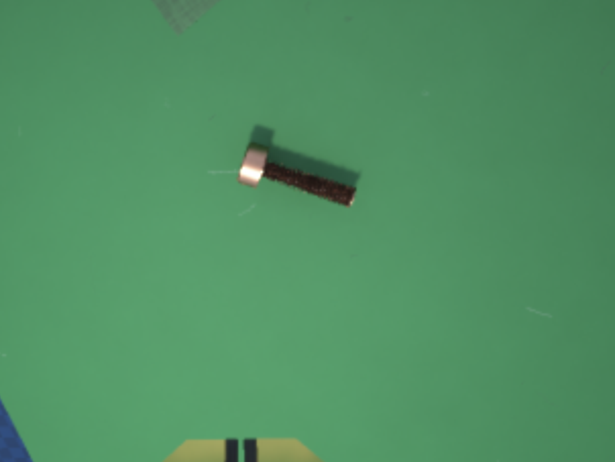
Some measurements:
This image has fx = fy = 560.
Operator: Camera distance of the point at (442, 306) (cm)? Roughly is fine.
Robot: Maybe 35 cm.
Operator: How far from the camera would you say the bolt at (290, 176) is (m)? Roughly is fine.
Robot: I'd estimate 0.30 m.
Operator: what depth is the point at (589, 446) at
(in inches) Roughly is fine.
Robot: Depth: 15 in.
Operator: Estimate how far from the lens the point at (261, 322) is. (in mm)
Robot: 359 mm from the camera.
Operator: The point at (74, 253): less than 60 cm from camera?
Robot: yes
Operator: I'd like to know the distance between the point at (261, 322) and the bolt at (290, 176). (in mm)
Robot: Estimated: 108 mm.
